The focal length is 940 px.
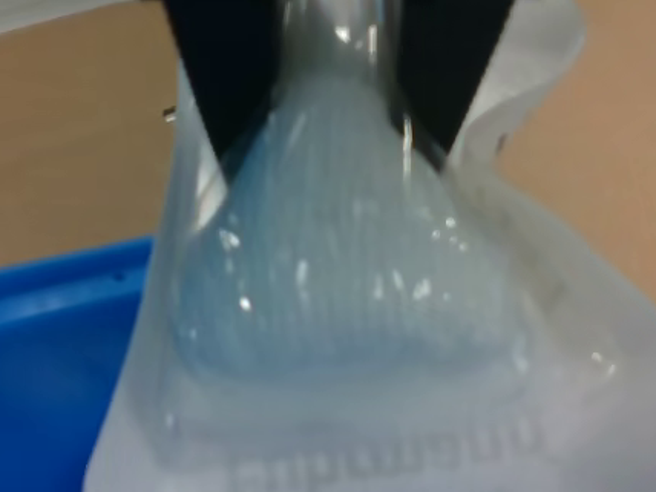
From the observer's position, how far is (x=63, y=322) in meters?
0.210

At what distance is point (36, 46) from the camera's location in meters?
0.435

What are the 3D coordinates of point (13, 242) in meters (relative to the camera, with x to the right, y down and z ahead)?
(-0.125, -0.001, 0.372)

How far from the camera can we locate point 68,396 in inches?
9.36

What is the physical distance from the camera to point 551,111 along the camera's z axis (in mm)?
428

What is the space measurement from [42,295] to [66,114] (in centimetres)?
22.3

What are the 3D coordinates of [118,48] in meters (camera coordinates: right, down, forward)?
(-0.097, -0.092, 0.437)

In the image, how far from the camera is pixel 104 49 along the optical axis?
0.436m

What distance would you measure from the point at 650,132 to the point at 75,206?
0.250m

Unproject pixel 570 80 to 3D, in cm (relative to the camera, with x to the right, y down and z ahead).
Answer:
(11.1, -7.6, 44.0)

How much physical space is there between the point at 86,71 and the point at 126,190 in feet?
0.240

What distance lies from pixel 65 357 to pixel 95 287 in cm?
2.2

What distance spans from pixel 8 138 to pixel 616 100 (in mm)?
270

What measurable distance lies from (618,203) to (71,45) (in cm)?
25.4

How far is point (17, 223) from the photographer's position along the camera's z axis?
37.8 cm

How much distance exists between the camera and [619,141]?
41.9 cm

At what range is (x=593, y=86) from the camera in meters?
0.438

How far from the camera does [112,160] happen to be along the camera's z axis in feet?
1.308
